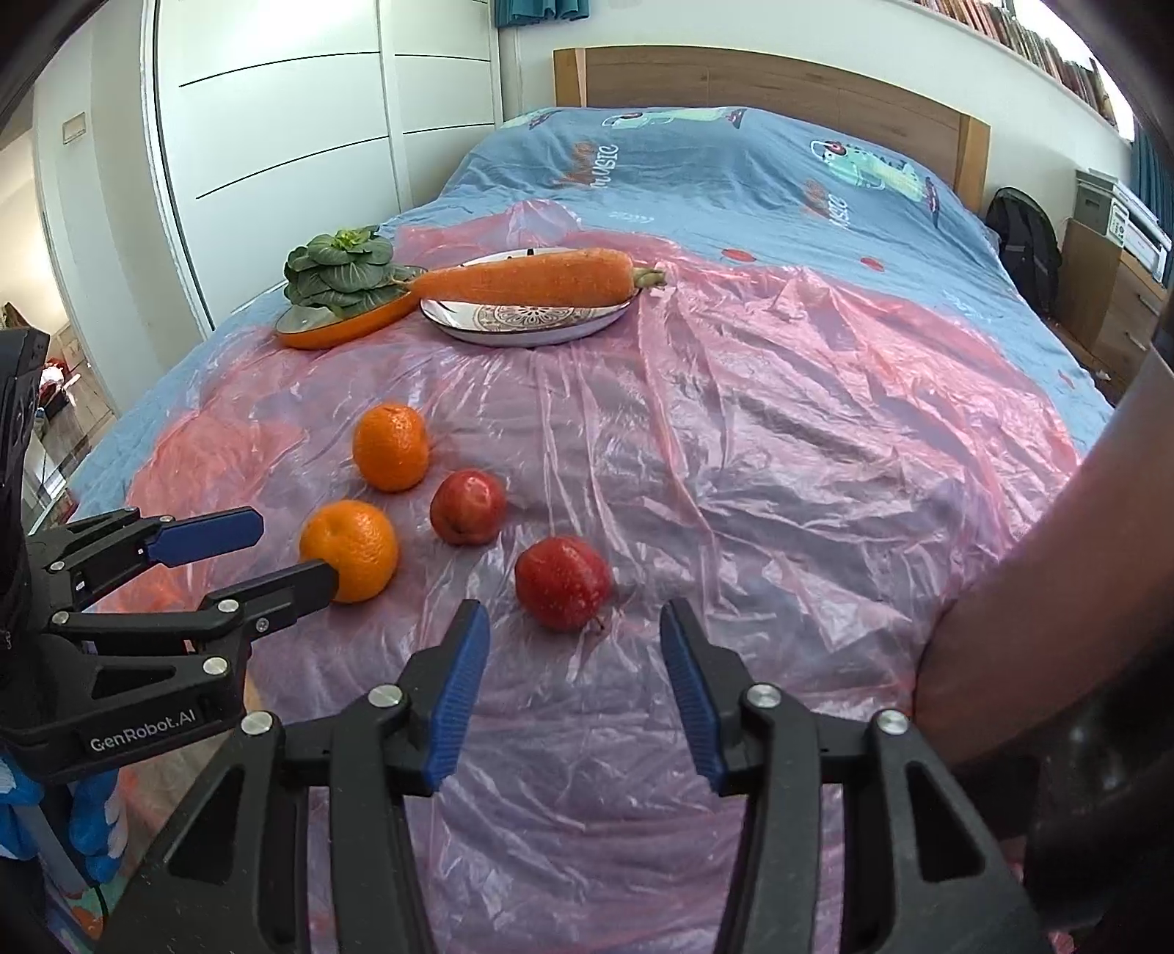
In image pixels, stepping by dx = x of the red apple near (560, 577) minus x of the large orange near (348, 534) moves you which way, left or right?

right

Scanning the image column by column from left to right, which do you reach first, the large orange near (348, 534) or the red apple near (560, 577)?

the large orange

